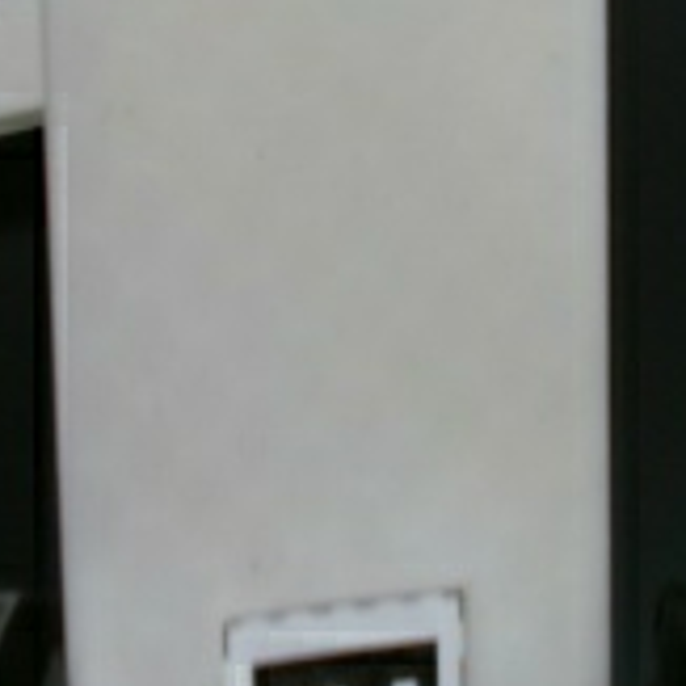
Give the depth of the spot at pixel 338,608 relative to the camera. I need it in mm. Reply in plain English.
Measured from the camera, the spot at pixel 338,608 is 73 mm away.
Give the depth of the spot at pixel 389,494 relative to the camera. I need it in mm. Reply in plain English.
Measured from the camera, the spot at pixel 389,494 is 72 mm away.
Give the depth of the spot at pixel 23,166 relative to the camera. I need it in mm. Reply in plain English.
Measured from the camera, the spot at pixel 23,166 is 220 mm away.
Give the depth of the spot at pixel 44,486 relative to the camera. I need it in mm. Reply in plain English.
Measured from the camera, the spot at pixel 44,486 is 228 mm away.
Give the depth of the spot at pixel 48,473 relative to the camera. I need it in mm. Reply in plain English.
Measured from the camera, the spot at pixel 48,473 is 228 mm away.
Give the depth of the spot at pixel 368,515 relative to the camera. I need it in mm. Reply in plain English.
Measured from the camera, the spot at pixel 368,515 is 72 mm away.
